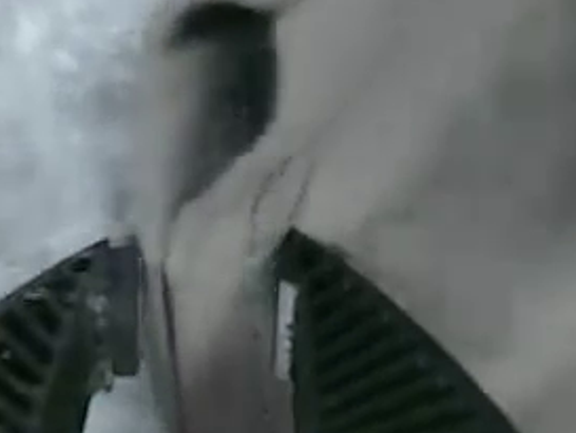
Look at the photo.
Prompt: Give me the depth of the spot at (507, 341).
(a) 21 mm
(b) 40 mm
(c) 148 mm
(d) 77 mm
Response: c

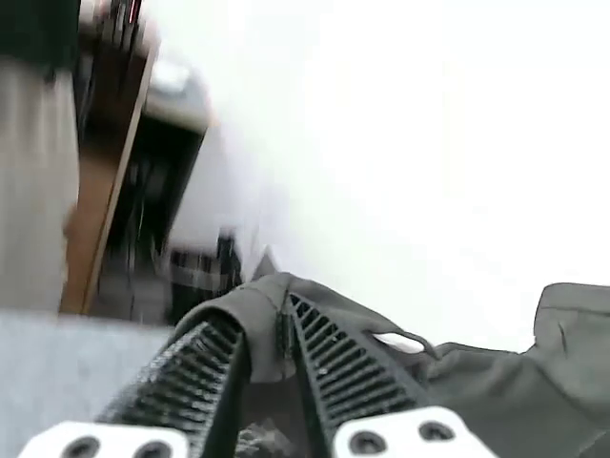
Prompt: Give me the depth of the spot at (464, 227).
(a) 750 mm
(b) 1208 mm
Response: a

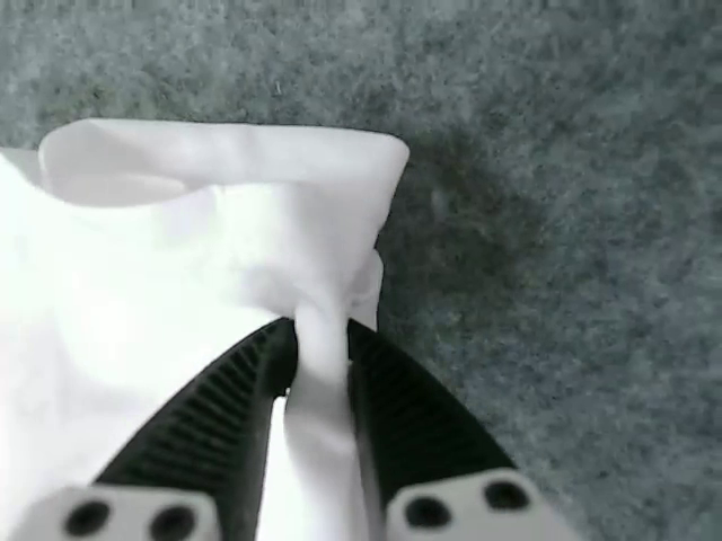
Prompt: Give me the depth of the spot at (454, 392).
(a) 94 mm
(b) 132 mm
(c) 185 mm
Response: b

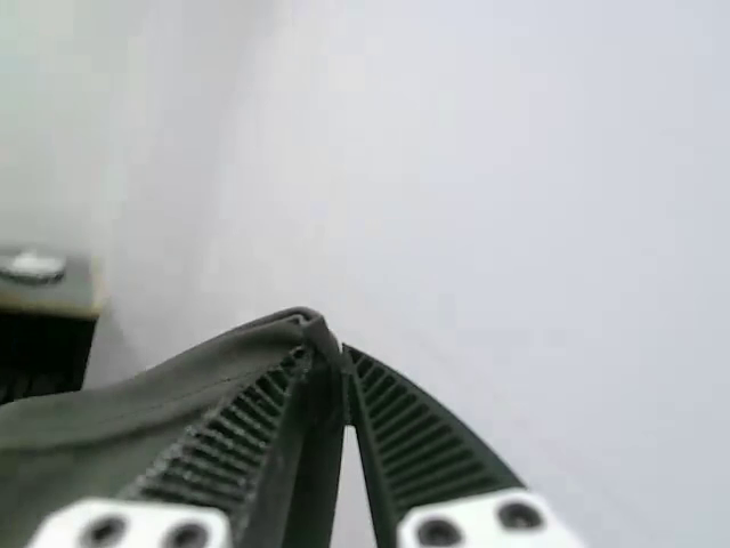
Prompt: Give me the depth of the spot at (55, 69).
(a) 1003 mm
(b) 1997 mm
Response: a

